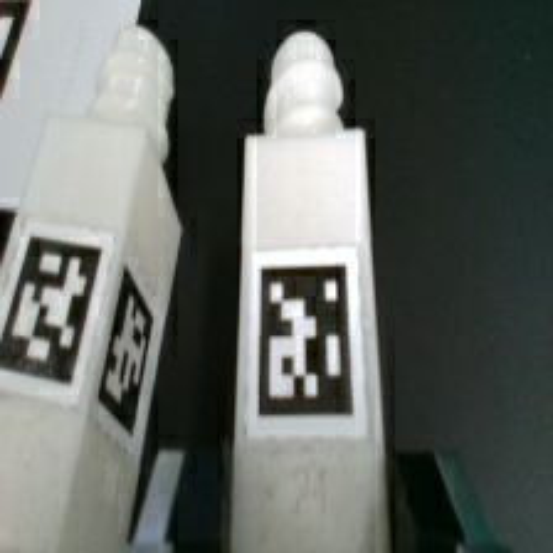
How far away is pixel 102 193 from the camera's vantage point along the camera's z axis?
0.092 meters

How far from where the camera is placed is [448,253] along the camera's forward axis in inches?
4.66

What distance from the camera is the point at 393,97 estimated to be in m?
0.136

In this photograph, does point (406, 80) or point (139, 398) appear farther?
point (406, 80)

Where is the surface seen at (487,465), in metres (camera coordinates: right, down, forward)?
(0.054, 0.028, 0.102)

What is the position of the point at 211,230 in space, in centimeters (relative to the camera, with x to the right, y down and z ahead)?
(-2.2, -0.8, 12.6)

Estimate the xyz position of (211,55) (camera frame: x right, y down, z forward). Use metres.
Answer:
(-0.026, -0.046, 0.147)

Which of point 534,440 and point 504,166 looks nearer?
point 534,440

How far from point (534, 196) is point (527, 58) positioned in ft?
0.110

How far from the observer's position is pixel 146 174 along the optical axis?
3.85 inches

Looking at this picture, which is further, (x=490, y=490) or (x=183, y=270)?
(x=183, y=270)

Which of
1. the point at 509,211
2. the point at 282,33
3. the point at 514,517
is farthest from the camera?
the point at 282,33

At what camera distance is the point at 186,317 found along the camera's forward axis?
0.386 ft

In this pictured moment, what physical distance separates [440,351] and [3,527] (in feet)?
0.343

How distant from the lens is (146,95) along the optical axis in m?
0.098

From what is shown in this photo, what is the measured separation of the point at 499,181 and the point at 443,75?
2.9 cm

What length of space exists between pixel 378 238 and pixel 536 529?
2.32 inches

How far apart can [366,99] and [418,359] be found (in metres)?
0.056

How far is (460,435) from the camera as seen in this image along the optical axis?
4.08 inches

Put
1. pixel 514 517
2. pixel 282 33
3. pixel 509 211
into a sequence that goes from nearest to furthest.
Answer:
pixel 514 517, pixel 509 211, pixel 282 33

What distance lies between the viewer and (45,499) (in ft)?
0.242

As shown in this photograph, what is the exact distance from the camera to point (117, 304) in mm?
88

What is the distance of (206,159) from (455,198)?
0.268 feet
